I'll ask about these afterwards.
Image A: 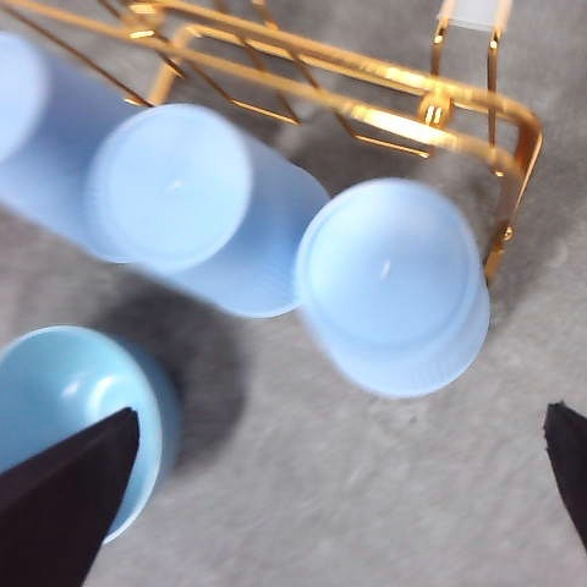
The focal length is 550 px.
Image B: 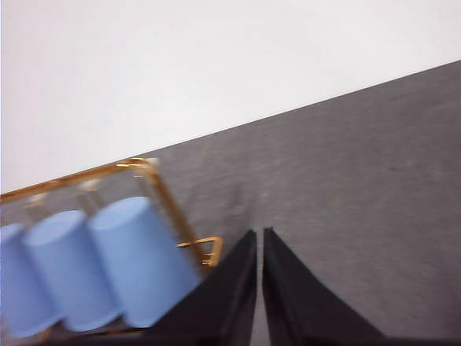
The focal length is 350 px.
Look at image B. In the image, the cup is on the left.
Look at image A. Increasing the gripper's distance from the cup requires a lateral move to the left.
